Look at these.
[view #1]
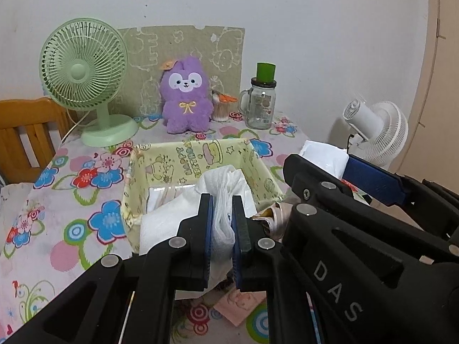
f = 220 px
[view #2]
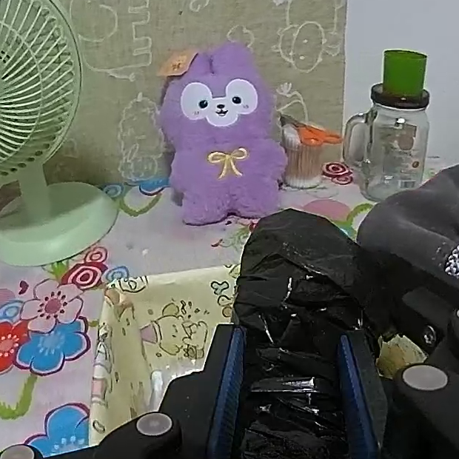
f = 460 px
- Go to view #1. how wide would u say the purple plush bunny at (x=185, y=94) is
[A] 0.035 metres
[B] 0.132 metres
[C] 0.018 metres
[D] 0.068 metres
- [B] 0.132 metres
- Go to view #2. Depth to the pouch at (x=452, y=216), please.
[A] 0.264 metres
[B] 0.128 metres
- [B] 0.128 metres
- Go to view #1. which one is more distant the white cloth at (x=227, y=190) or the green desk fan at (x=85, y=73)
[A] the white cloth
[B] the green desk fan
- [B] the green desk fan
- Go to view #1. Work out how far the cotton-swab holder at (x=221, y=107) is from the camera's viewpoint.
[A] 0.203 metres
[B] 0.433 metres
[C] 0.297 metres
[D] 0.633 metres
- [D] 0.633 metres
